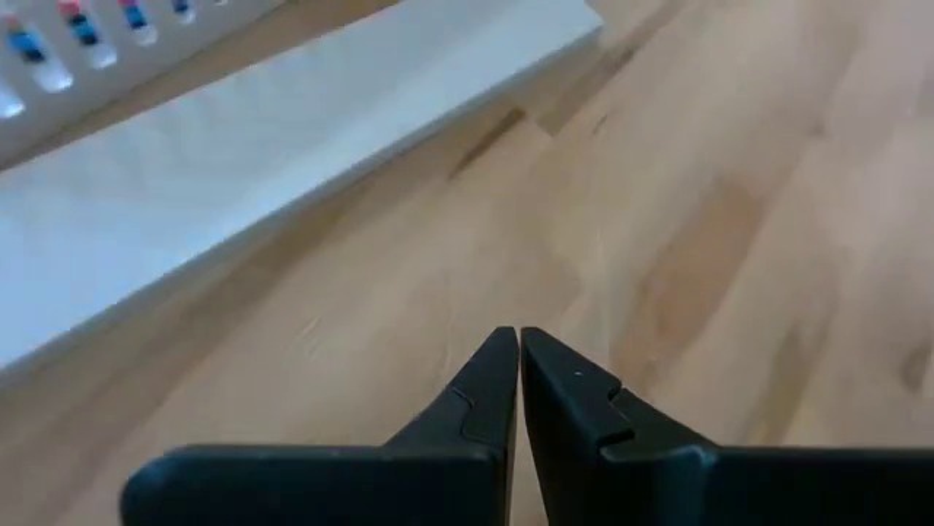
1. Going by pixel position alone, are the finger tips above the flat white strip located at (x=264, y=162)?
no
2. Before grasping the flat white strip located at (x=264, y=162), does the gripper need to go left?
yes
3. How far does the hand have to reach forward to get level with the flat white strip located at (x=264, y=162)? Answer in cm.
around 6.3 cm
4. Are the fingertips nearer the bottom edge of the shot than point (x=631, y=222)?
yes
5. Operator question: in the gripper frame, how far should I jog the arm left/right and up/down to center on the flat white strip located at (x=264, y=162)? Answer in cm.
left: 7.9 cm, then up: 3.5 cm
